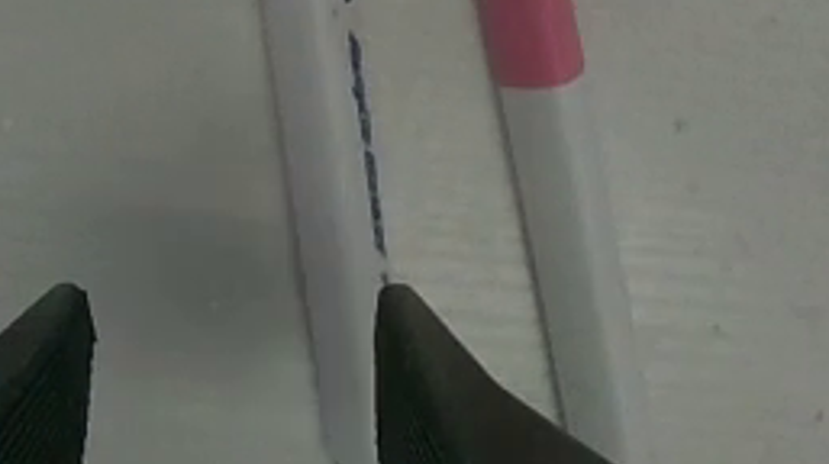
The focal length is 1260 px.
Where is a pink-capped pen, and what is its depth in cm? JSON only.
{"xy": [549, 165], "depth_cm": 18.3}
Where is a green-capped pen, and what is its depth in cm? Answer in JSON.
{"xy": [320, 133], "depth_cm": 17.7}
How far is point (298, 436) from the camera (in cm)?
19.7
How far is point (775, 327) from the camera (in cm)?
19.9
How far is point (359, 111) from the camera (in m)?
0.178
